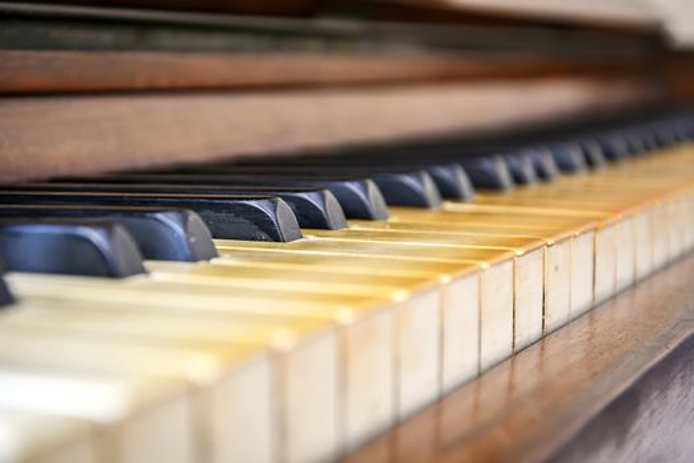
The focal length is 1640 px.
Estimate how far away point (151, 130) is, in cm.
45.1
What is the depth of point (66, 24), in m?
0.416
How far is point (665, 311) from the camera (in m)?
0.388
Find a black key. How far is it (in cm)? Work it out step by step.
Position in the image: (296, 199)
Endpoints: (8, 185), (341, 209)
Size in pixels = √((341 − 8)² + (209 − 185)²) = 334 px
True size ≈ 7.5 cm
Distance from the camera = focal length × true size / size in pixels = 1640 × 7.5 / 334 = 36.8 cm
